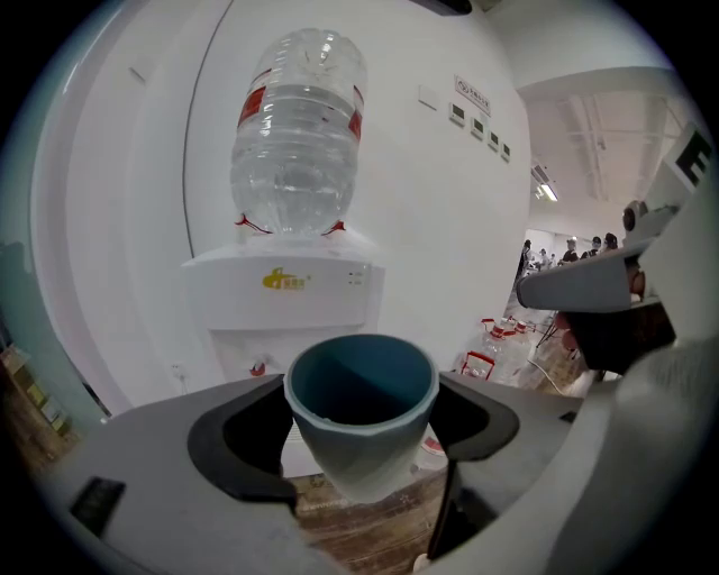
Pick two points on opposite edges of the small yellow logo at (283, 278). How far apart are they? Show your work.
Real size ≈ 5.4 cm
Edges: (264, 277), (305, 280)
Apparent size = √((305 - 264)² + (280 - 277)²) = 41 px
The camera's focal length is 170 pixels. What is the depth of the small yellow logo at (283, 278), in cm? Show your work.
Depth = focal length · real size / apparent size = 170 · 5.4 / 41 = 22.4 cm
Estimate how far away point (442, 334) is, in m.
0.83
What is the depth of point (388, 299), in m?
0.64
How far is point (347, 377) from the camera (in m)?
0.10
